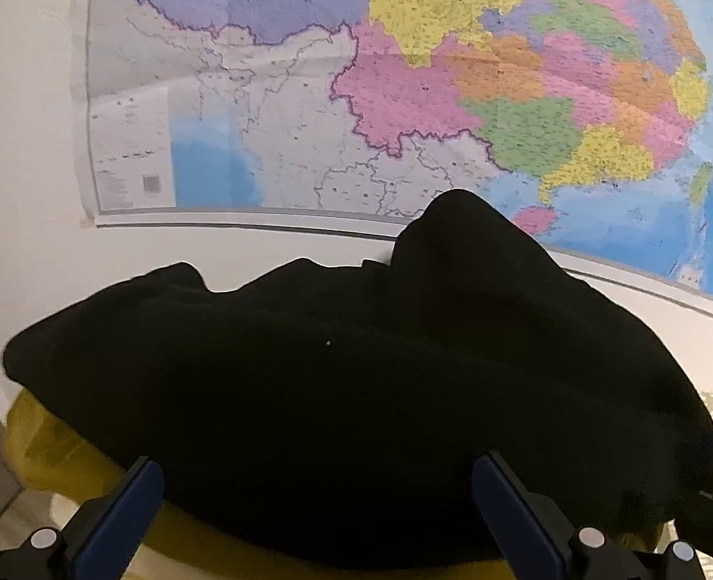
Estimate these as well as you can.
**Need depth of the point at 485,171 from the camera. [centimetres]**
approximately 31.0 centimetres

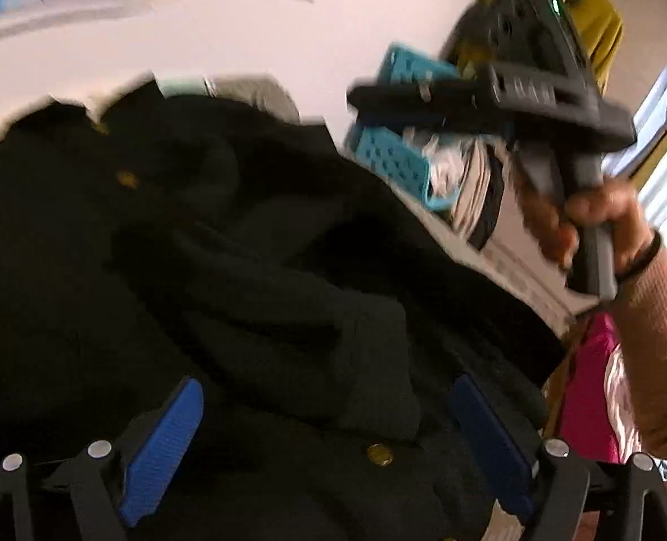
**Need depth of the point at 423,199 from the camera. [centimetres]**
approximately 80.0 centimetres

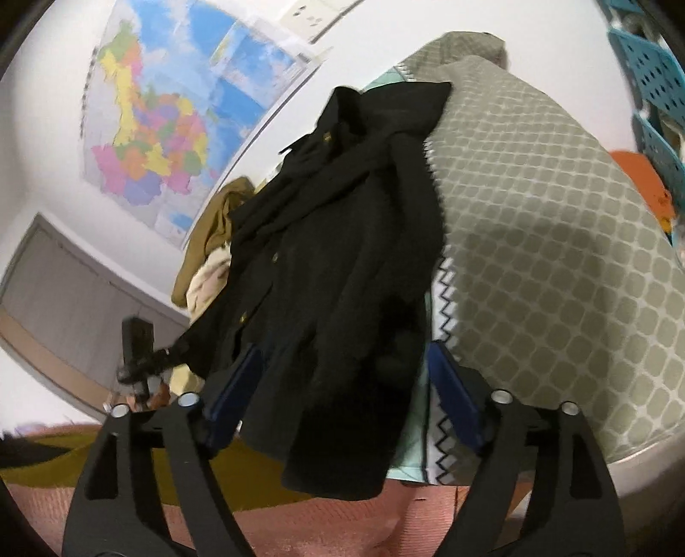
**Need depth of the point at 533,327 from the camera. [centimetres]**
approximately 8.8 centimetres

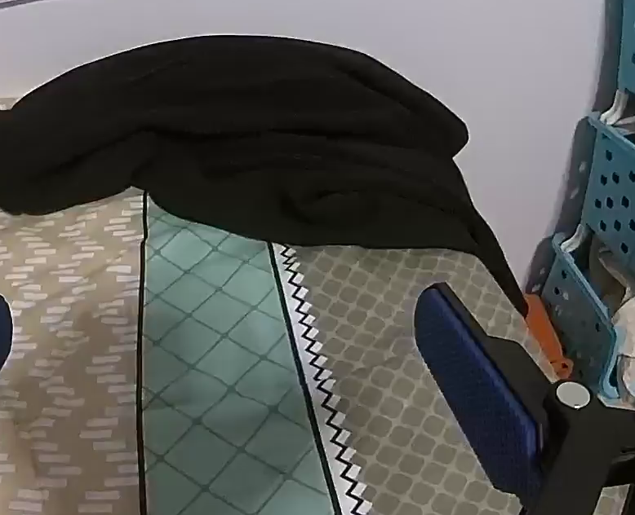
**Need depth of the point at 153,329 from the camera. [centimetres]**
approximately 26.8 centimetres

